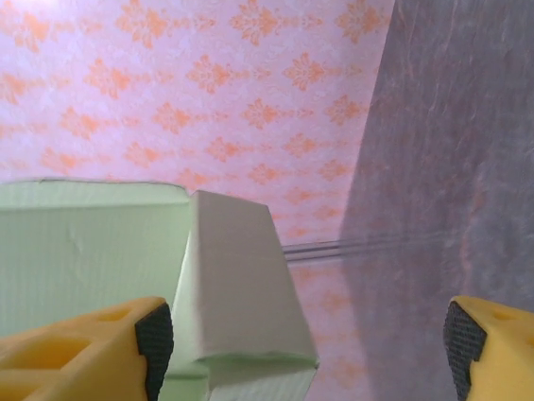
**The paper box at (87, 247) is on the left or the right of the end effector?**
Left.

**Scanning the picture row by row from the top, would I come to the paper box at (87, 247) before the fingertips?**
Yes.

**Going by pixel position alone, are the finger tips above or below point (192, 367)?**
Above.

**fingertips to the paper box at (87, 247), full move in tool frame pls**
Left by 11.0 cm, down by 4.1 cm, forward by 8.1 cm.

